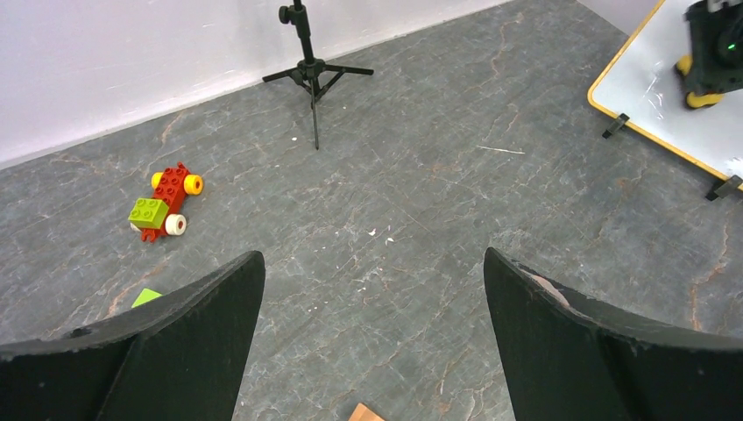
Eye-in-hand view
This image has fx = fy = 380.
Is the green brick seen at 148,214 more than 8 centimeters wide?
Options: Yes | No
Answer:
No
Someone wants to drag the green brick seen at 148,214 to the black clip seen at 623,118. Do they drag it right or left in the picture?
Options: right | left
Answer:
right
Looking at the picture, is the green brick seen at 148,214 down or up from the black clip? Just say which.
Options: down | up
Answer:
down
